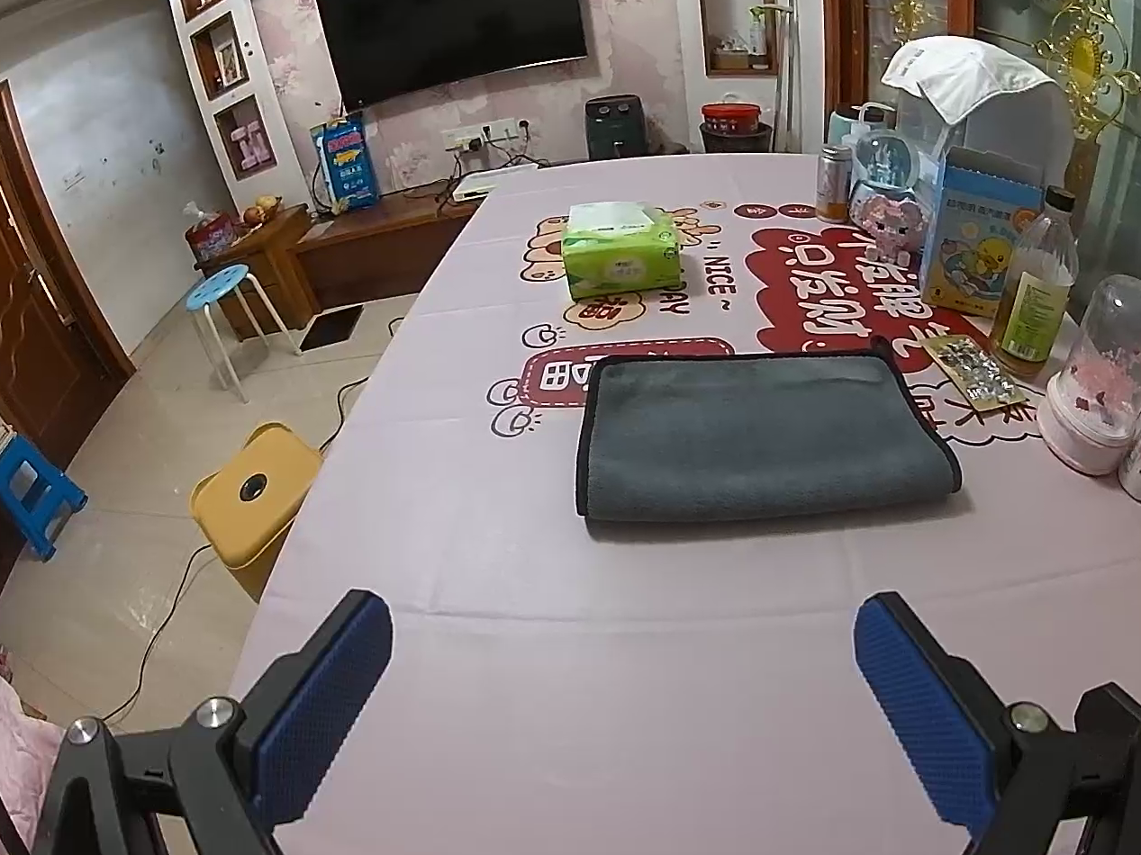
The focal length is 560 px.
Input: Is the green tissue pack at (618, 252) nearer to the camera than the blister pack at (978, 370), or the other way round? Format: JSON
Output: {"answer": "blister pack"}
Input: From where the camera stands, is the pink table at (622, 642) or the yellow stool closer? Format: JSON
Output: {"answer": "pink table"}
Input: Could you tell me whether the green tissue pack at (618, 252) would fit into a gap 0.07 m wide? Format: JSON
Output: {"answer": false}
Input: What is the distance between the camera and the grey towel (metres)? Format: JSON
Output: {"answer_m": 0.443}
